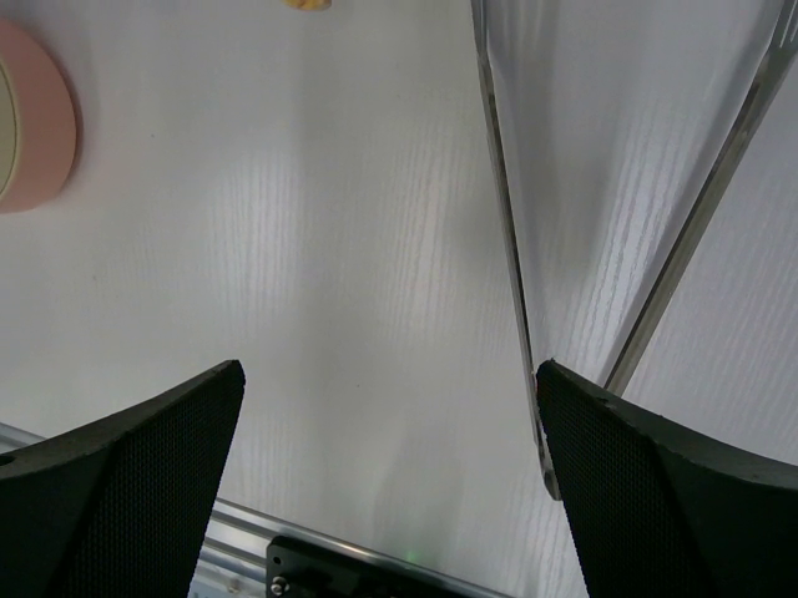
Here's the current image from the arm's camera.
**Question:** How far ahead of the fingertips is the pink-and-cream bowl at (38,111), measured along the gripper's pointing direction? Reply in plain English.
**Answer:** Along the gripper's pointing direction, the pink-and-cream bowl at (38,111) lies ahead of the fingertips by 0.168 meters.

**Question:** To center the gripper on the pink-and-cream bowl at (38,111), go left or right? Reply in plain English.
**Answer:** To bring the tool in line with the pink-and-cream bowl at (38,111), nudge it left.

